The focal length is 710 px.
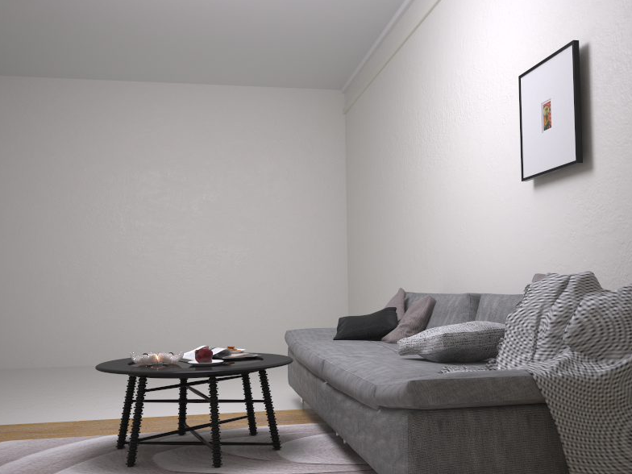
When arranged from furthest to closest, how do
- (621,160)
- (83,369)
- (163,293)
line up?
(163,293) → (83,369) → (621,160)

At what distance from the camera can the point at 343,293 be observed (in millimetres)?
8528

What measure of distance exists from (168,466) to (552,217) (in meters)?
2.22

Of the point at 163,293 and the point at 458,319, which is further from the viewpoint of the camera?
the point at 163,293

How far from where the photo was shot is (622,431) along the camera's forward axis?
2241mm

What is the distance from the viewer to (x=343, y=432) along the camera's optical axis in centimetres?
315

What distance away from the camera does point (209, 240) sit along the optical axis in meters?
8.32

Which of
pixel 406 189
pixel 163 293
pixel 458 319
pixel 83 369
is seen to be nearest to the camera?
pixel 458 319

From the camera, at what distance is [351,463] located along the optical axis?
3.11 meters

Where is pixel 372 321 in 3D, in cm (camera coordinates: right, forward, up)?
(36, 453, -54)

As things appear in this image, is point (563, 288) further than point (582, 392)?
Yes

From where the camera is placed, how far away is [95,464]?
323 cm

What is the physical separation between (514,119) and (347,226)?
4625mm

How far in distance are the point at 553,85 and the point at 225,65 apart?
4.90 meters

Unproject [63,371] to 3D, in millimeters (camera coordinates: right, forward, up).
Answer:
(-2613, 7482, -1392)

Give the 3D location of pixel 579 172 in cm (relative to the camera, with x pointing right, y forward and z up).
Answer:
(125, 336, 31)

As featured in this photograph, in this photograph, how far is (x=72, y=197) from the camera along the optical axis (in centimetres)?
810

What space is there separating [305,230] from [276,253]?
0.43 meters

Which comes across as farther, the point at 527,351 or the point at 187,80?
the point at 187,80

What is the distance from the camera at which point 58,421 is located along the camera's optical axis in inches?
178

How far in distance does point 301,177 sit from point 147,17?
9.18ft

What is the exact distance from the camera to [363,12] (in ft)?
20.7

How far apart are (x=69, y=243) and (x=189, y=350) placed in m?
1.78
